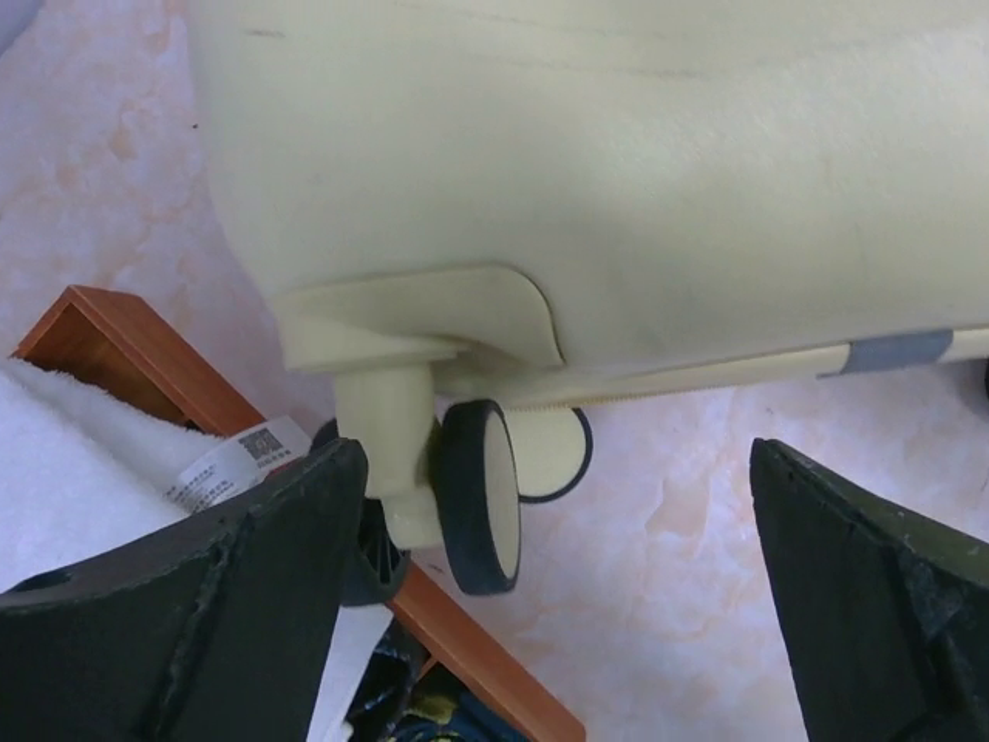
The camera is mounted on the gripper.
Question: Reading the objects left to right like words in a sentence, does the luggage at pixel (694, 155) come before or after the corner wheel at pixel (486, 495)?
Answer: After.

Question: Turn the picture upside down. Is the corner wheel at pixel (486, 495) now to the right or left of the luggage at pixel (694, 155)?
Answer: Right.

